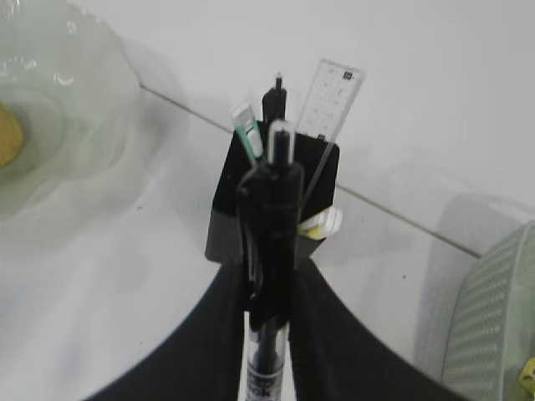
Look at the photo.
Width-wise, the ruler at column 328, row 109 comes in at 3 cm.
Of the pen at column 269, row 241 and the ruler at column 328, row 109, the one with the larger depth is the ruler.
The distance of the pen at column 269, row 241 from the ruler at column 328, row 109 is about 18 cm.
